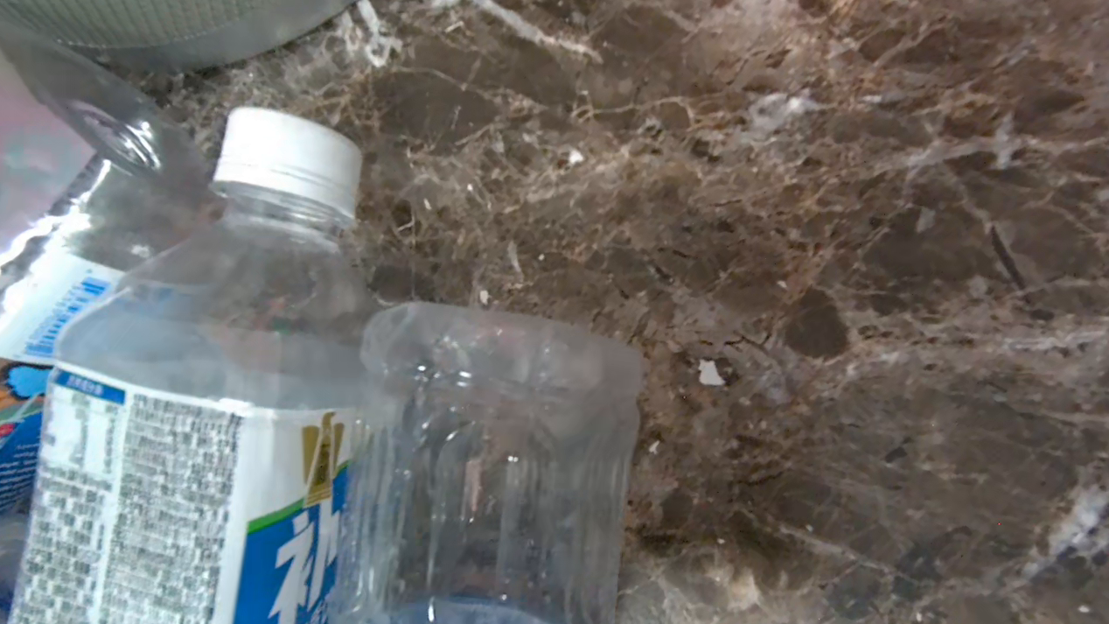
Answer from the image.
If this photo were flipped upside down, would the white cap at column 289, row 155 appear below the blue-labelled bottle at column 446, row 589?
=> yes
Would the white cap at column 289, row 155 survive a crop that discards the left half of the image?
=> no
